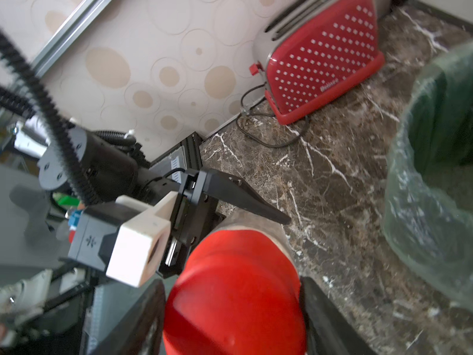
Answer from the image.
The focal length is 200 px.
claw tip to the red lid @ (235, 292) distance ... 1.6 centimeters
